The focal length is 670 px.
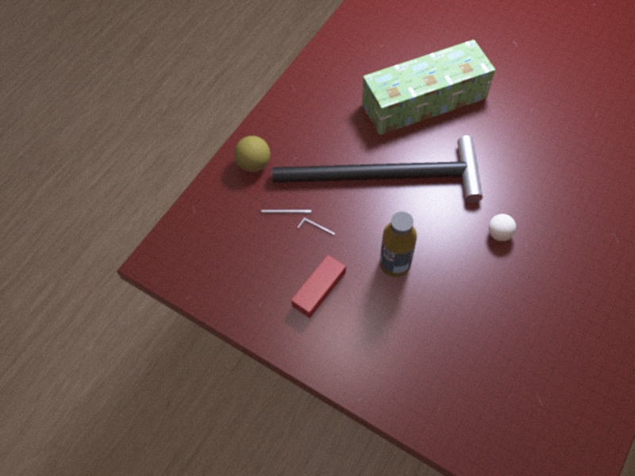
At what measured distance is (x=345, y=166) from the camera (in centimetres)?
105.2

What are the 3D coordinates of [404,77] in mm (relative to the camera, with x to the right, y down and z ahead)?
(140, -260, 1077)

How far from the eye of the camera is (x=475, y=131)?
3.635 ft

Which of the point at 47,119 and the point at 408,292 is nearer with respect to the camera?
the point at 408,292

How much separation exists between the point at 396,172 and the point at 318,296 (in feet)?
0.801

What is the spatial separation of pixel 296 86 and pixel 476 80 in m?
0.307

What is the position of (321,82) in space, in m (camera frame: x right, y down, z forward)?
(0.008, -0.272, 1.168)

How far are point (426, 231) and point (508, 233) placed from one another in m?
0.120

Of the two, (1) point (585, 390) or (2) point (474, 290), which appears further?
(2) point (474, 290)

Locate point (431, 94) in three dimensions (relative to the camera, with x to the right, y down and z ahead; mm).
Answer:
(182, -231, 1068)

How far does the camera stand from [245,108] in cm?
222.8

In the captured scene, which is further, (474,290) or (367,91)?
(367,91)

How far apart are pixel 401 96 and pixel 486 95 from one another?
17.4 centimetres

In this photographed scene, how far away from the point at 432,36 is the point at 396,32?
6.6 cm

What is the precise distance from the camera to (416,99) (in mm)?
1064

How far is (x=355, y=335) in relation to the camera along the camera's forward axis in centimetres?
94.1

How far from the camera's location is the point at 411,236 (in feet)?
2.955

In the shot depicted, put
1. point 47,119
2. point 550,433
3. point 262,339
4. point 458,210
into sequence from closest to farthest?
point 550,433 < point 262,339 < point 458,210 < point 47,119

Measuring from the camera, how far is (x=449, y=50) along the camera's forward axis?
1102 millimetres

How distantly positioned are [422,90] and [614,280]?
1.339 ft

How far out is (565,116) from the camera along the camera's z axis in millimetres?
1118

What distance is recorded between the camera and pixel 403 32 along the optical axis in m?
1.221

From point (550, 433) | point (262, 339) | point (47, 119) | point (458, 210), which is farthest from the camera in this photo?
point (47, 119)
